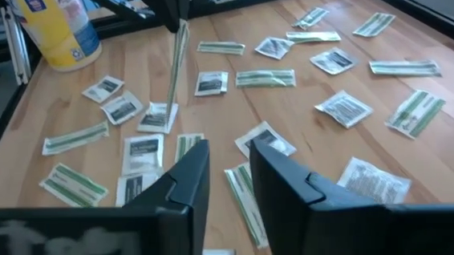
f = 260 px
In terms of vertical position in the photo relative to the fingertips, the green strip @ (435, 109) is further up.
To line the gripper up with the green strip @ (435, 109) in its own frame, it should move 26.7 centimetres right and 5.8 centimetres down.
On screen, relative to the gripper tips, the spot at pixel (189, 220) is lower.
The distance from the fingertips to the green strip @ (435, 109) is 34.2 centimetres.
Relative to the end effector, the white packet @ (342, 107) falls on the right.
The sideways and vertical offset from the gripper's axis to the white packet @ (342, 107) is 16.4 centimetres right and 6.4 centimetres down.
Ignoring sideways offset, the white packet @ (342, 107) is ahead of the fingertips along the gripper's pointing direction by 22.8 centimetres.
